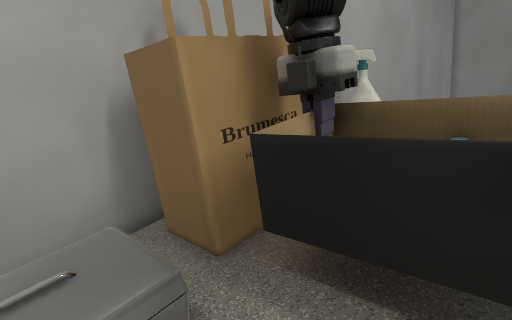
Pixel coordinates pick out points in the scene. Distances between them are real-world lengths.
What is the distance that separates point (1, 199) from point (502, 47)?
2.933 meters

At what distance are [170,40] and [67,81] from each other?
215mm

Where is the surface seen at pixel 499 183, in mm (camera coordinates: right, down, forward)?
(151, 15, 179)

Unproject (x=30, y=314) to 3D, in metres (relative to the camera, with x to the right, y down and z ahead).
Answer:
(-0.182, 0.125, 0.233)

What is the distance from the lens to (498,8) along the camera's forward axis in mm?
2098

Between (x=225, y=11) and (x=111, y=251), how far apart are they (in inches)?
12.66

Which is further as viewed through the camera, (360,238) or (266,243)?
(266,243)

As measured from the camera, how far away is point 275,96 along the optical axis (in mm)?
468

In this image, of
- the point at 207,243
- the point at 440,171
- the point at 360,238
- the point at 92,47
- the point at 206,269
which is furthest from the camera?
the point at 92,47

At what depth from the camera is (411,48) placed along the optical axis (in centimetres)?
159.7

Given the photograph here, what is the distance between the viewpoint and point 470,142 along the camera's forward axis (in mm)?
182

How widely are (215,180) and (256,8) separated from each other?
1.688 feet

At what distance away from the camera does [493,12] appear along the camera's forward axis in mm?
2122

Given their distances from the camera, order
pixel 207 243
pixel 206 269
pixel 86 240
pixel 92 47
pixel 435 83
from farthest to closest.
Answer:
pixel 435 83
pixel 92 47
pixel 207 243
pixel 206 269
pixel 86 240

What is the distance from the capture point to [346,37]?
41.46 inches

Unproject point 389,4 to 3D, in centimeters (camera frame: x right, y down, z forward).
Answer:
(60.7, -70.7, 131.3)

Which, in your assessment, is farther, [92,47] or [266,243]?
[92,47]

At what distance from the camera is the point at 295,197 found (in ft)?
0.949

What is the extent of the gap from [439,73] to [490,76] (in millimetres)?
496

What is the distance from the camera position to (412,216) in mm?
220

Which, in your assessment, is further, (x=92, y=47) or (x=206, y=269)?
(x=92, y=47)

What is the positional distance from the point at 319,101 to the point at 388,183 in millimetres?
187

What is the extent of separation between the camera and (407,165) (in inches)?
8.31
